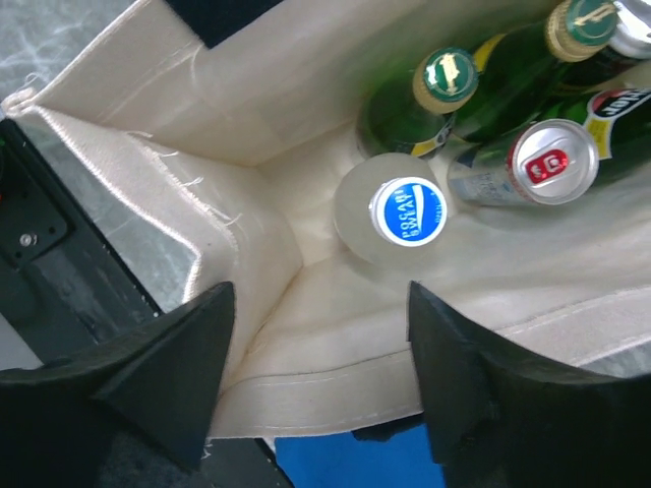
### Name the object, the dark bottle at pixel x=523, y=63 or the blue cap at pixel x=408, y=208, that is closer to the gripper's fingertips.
the blue cap

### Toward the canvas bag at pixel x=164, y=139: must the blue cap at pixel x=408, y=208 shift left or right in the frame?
left

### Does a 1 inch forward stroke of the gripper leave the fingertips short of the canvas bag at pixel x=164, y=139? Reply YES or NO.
YES

